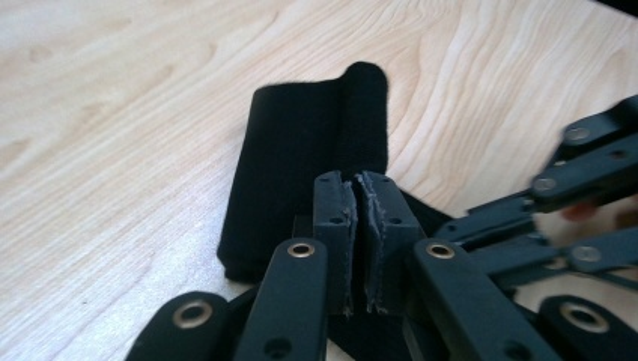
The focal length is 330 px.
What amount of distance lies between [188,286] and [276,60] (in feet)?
0.49

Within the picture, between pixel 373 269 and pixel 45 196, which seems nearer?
pixel 373 269

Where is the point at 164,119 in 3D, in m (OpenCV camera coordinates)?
(-0.082, -0.032, 0.173)

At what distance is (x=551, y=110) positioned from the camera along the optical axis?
0.735ft

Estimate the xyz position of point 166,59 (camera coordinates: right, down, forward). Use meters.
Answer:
(-0.094, -0.075, 0.200)

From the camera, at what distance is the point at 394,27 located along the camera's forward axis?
0.846ft

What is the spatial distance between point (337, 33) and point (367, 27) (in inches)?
1.11

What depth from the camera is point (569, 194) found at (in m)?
0.12

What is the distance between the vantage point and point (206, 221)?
14.4 cm

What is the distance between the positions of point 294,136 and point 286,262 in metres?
0.08

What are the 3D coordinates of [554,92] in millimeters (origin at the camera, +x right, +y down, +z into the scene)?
(173, -64, 236)

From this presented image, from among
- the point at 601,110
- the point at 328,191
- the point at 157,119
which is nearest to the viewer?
the point at 328,191

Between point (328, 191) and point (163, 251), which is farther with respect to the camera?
point (163, 251)

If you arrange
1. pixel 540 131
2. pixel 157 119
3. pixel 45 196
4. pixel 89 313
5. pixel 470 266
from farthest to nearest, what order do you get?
pixel 540 131, pixel 157 119, pixel 45 196, pixel 89 313, pixel 470 266

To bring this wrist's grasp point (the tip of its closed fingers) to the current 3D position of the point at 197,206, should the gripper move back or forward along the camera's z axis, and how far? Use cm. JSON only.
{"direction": "forward", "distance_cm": 3.5}

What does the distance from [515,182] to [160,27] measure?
0.24 meters

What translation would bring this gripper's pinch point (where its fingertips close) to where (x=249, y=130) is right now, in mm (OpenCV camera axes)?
(-43, -30, 42)

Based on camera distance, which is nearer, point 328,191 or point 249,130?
point 328,191

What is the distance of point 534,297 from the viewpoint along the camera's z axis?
135 mm

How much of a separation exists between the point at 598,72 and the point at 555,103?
72 mm

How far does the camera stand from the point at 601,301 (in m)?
0.15

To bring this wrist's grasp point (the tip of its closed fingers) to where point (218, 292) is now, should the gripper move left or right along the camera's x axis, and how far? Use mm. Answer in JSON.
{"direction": "left", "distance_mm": 46}

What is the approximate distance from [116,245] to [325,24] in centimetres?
20.5

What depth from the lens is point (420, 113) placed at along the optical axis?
0.666 feet

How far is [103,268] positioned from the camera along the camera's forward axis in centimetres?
12.7

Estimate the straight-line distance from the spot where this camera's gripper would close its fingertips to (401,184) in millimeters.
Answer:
66

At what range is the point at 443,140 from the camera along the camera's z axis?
19.2 centimetres
